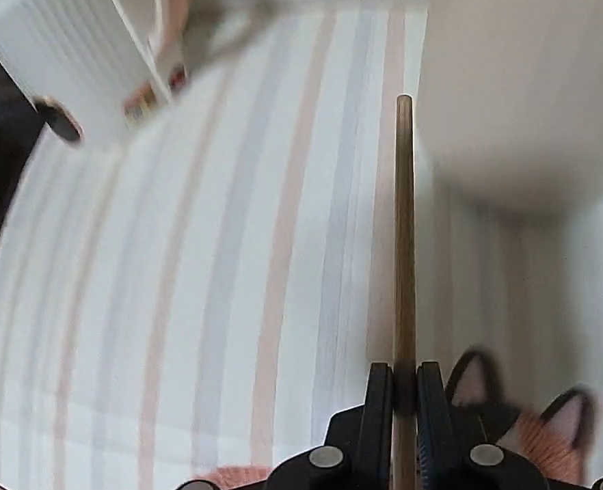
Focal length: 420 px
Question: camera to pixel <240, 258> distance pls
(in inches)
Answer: 10.8 in.

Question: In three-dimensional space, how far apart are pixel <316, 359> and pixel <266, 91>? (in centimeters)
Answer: 22.7 cm.

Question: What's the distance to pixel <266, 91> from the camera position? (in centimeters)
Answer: 34.2 cm.

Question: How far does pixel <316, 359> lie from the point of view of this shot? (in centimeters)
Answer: 23.6 cm.

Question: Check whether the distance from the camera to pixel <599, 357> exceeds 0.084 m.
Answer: Yes.

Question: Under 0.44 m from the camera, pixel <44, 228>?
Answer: Yes.

